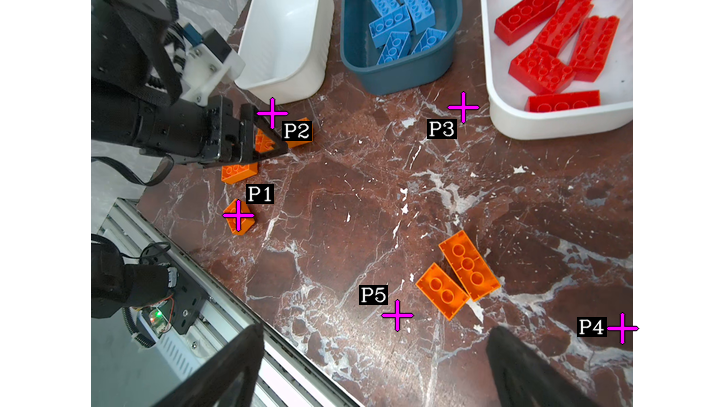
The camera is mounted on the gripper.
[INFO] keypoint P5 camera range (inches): 10.8
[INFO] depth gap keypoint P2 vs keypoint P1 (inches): 2.7
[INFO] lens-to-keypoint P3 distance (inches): 12.2
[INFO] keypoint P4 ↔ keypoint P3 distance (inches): 10.8
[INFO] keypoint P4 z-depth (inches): 7.8
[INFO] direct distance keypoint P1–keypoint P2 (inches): 7.7
